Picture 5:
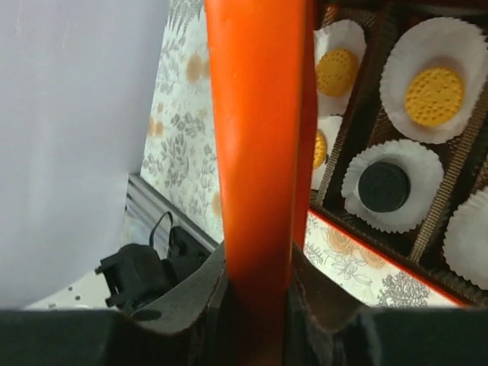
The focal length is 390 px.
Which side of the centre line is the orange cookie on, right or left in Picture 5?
right
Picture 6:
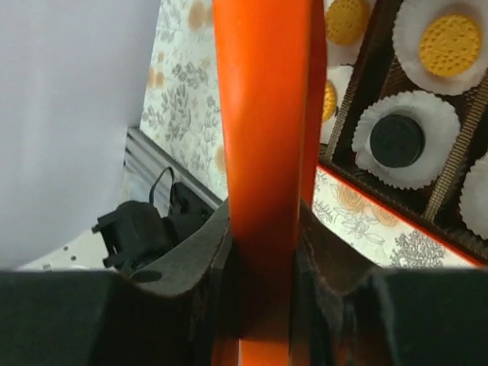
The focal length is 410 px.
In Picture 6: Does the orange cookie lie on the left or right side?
right
